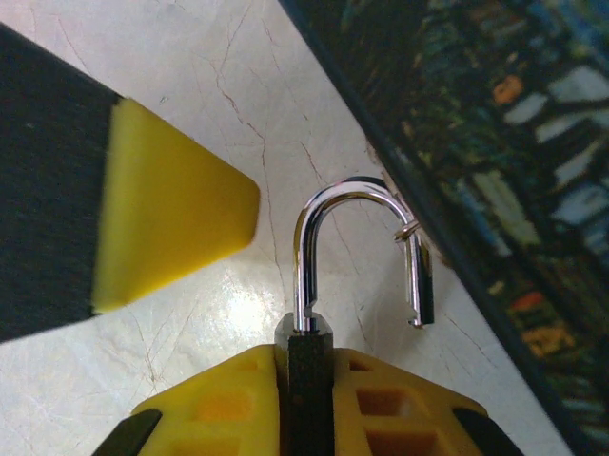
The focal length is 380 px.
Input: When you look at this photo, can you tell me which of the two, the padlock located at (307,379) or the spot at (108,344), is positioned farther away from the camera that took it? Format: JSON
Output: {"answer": "spot at (108,344)"}
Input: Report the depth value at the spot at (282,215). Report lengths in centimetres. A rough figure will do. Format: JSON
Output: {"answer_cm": 13}
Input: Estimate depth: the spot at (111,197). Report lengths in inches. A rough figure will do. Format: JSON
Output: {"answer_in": 2}
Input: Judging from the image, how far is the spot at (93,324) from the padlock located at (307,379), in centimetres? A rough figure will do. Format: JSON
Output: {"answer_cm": 13}
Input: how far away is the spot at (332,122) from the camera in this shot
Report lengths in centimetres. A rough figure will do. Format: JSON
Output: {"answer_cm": 13}
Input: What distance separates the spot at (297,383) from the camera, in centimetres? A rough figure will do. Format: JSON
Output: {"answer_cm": 7}
